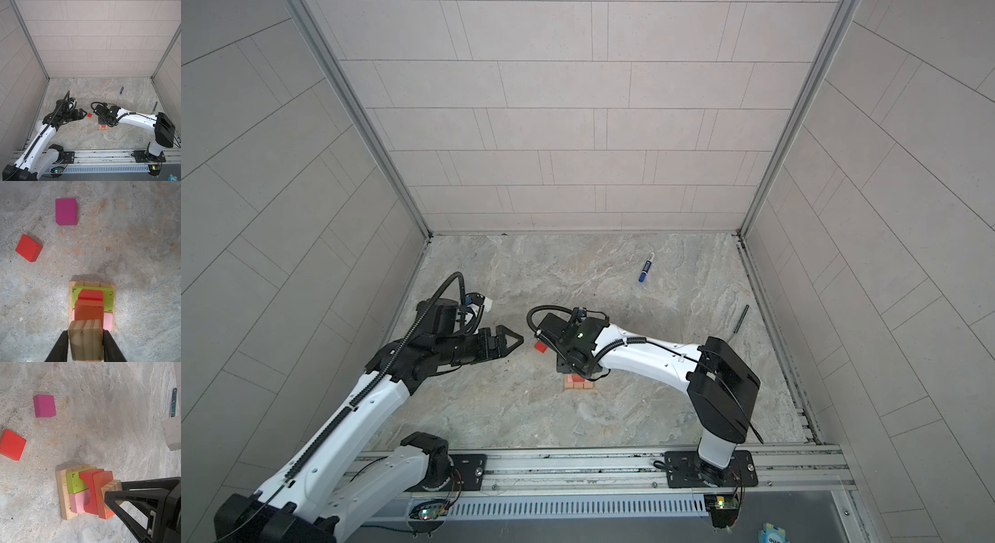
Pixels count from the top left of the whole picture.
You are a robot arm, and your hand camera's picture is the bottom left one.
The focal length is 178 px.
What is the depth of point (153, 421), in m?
0.534
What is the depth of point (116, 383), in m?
0.426
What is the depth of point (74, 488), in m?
0.279
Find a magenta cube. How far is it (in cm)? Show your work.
Pixel: (44, 405)
Edge pixels: (34, 407), (55, 404)
Size in the image = √((55 − 34)² + (407 − 404)²) = 21 px
Real size ≈ 3.3 cm
Depth = focal length × real size / size in the image = 178 × 3.3 / 21 = 28.0 cm
